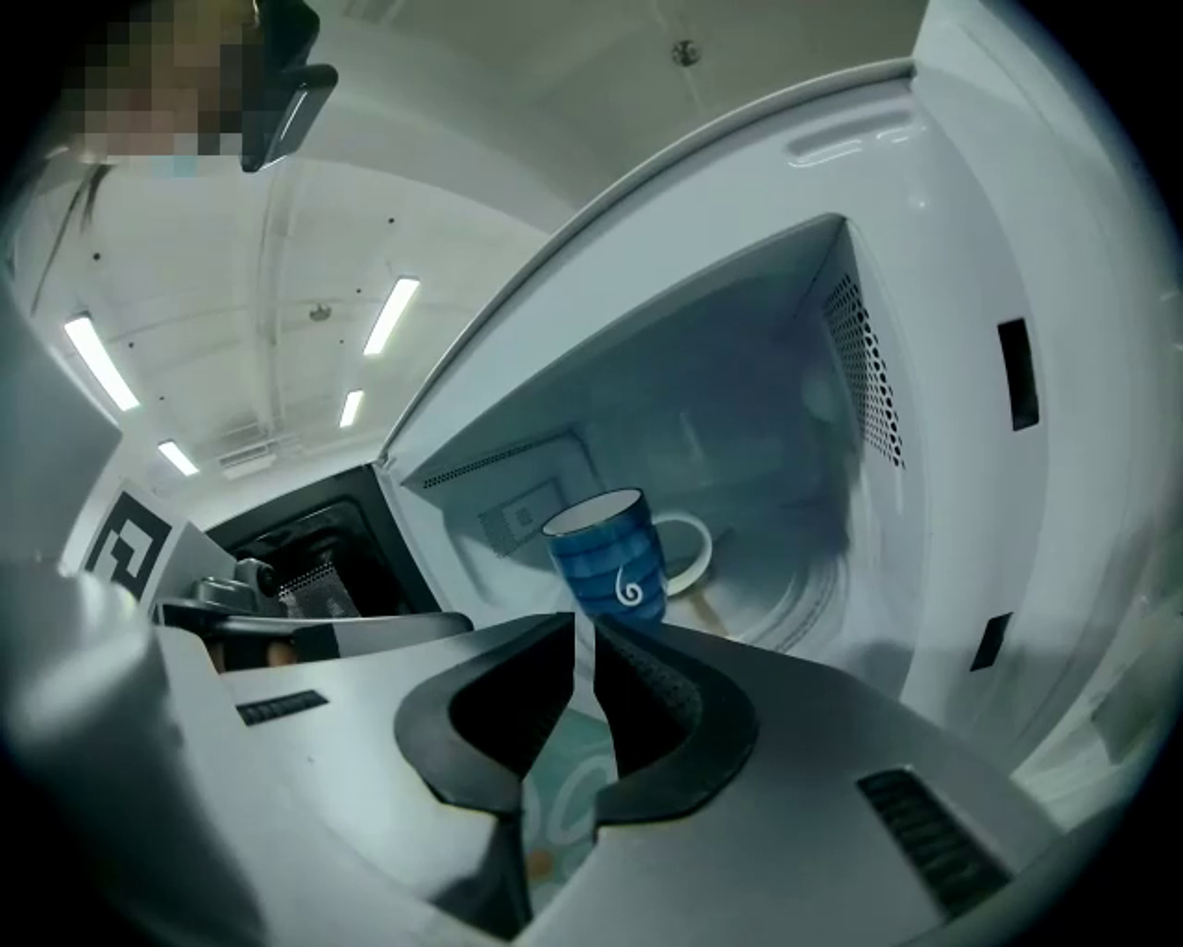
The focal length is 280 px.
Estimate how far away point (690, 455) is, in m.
0.331
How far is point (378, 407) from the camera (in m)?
4.365
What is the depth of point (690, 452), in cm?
33.0
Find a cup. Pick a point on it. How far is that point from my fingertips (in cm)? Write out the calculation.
Where the fingertips would meet: at (571, 605), depth ≈ 10.7 cm
Cup: at (618, 555), depth ≈ 15.9 cm
Forward = object depth - fingertip depth = 15.9 - 10.7 = 5.2 cm
Right of the fingertips ≈ 2.4 cm
Down from the fingertips ≈ -0.5 cm
Distance = √(forward² + right² + down²) = √(5.2² + 2.4² + (-0.5)²) = 5.7 cm
